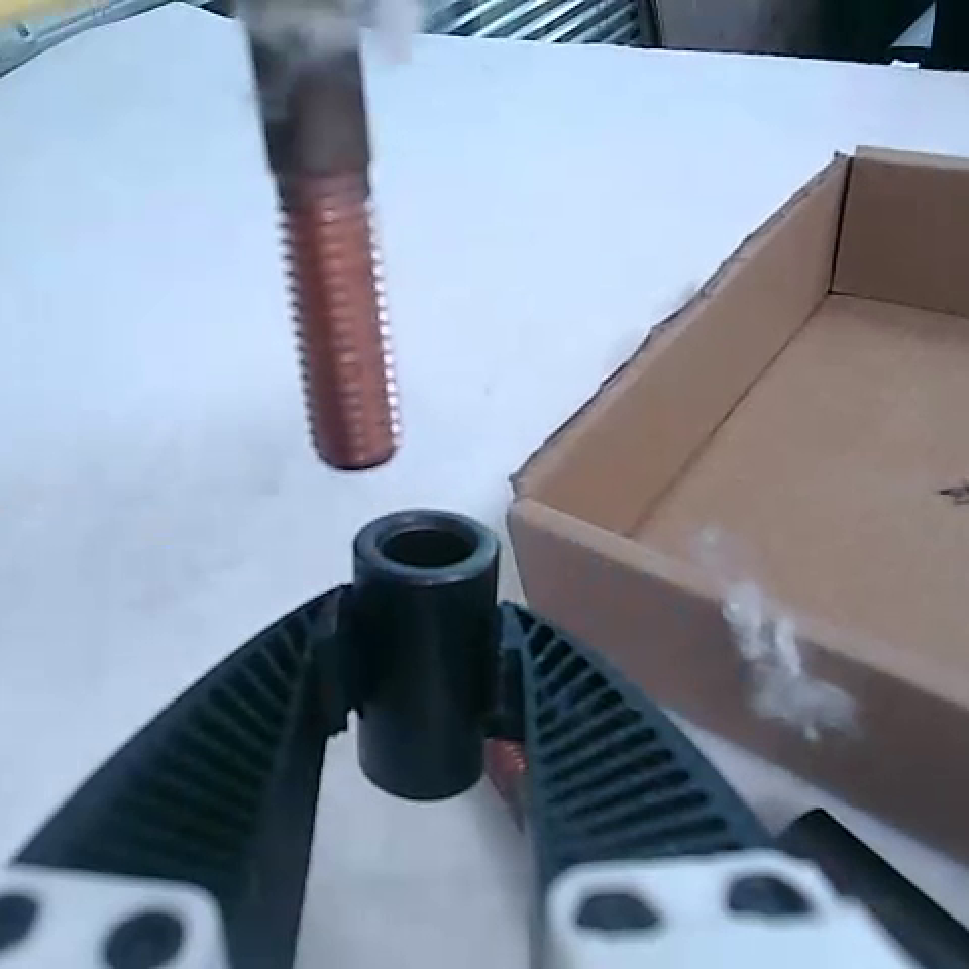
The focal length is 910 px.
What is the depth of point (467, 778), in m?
0.126
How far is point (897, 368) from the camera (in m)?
0.229
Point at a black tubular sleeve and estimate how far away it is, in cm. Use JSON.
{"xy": [426, 695], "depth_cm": 11.8}
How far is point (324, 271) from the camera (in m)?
0.083
